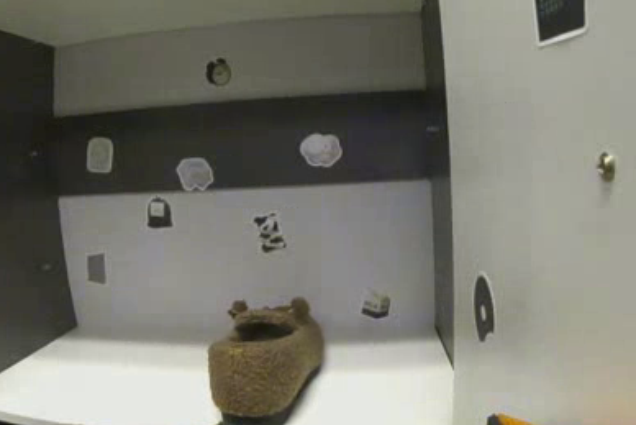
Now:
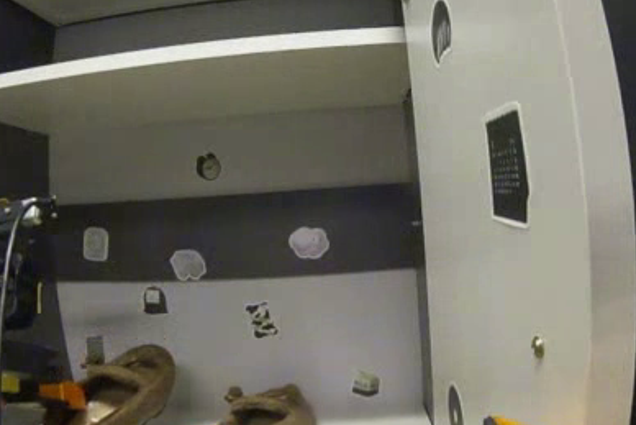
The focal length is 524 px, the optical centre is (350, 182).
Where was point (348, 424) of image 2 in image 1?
[357, 347]
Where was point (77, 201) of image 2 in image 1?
[82, 111]
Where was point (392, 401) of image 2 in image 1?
[404, 323]
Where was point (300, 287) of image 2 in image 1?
[311, 198]
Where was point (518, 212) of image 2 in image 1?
[572, 21]
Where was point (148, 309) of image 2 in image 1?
[152, 222]
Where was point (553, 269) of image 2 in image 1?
[622, 73]
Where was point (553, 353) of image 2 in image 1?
[627, 172]
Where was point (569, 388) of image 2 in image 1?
out of view
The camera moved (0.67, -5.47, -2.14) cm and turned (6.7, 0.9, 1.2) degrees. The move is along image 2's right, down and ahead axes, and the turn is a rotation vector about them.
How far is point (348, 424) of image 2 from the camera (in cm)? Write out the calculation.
In image 1: (357, 347)
Lens distortion: too large to triangulate
Estimated depth ~ 62.0 cm
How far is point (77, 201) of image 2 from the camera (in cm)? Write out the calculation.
In image 1: (82, 111)
Lens distortion: too large to triangulate
Estimated depth ~ 68.2 cm
